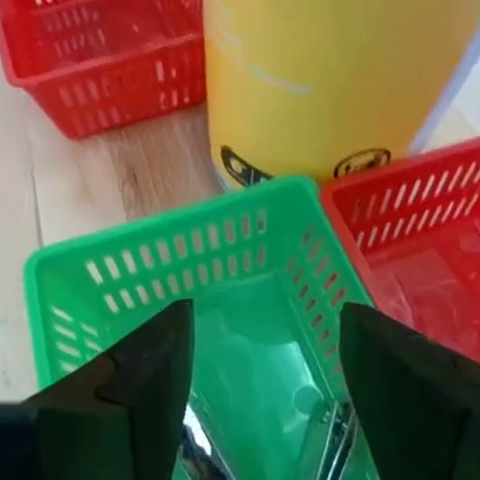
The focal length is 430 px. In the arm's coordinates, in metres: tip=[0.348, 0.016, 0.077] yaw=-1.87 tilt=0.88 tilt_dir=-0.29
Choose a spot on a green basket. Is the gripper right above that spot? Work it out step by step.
Green basket: at (186, 288)
Where the gripper would land: (252, 385)
Gap right in the image ≈ -0.030 m
Gap up in the image ≈ 0.043 m
Image right, in the arm's axes = (cos(yaw), sin(yaw)) = (cos(-1.87), sin(-1.87)) = (-0.295, -0.956)
Image up, in the arm's axes = (-sin(yaw), cos(yaw)) = (0.956, -0.295)
Move = gap right * image right + gap up * image up = -0.030 * (-0.295, -0.956) + 0.043 * (0.956, -0.295) = (0.050, 0.016) m
Target = tip + move = (0.348, 0.016) + (0.050, 0.016) = (0.398, 0.032) m
Length of the move = sqrt(0.050^2 + 0.016^2) = 0.052 m
Lined up (within 0.02 m)? 0.052 >= 0.02, so no
